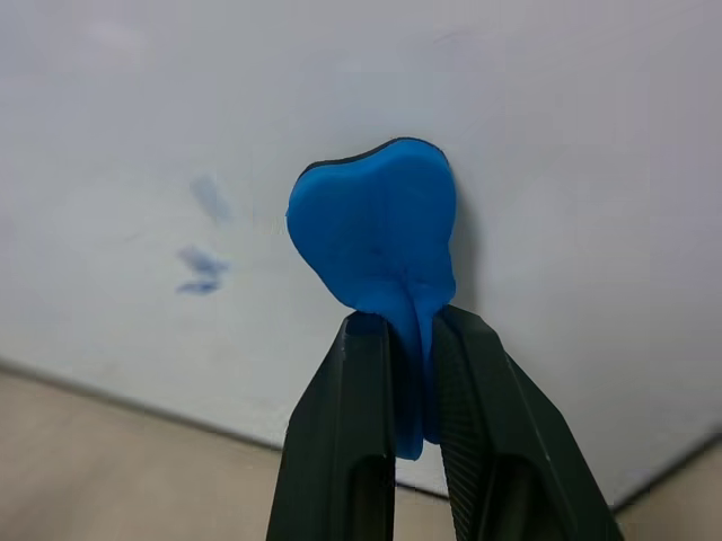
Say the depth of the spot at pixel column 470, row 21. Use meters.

0.076 m

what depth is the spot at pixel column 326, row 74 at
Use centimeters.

8.6 cm

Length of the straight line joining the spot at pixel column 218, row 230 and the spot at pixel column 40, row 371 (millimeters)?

131 mm

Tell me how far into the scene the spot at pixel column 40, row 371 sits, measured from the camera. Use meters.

0.186 m

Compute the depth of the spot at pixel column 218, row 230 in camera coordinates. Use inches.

4.6 in

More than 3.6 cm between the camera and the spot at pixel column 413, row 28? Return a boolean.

true

